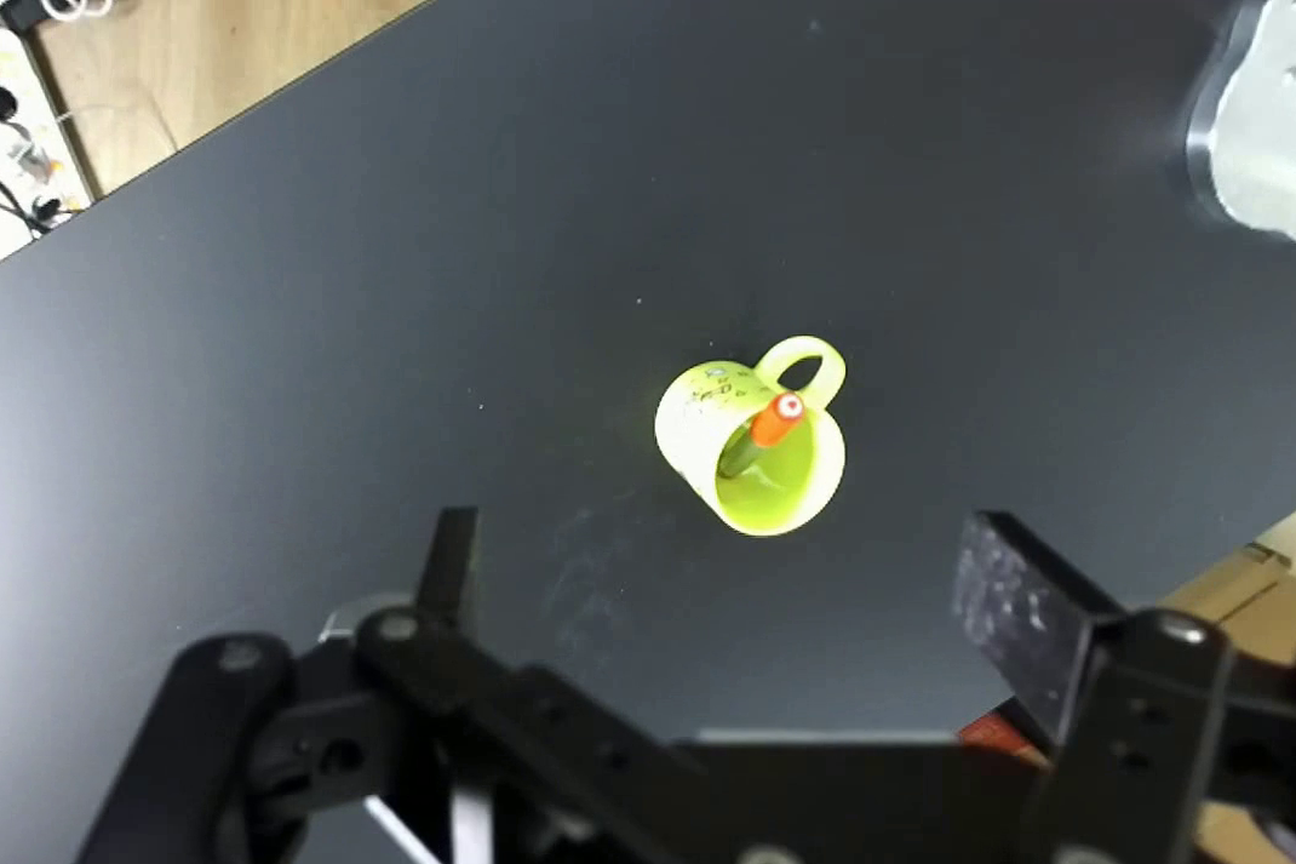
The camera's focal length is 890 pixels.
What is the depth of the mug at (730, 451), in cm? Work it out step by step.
Physical size ≈ 10.5 cm
Edge pixels: (673, 468), (836, 421)
Size in pixels = sqrt((836 - 673)^2 + (468 - 421)^2) = 170 px
Depth = focal length * physical size / size in pixels = 890 * 10.5 / 170 = 55.0 cm
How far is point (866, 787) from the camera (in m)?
0.090
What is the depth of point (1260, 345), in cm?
70.3
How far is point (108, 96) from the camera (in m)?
1.134
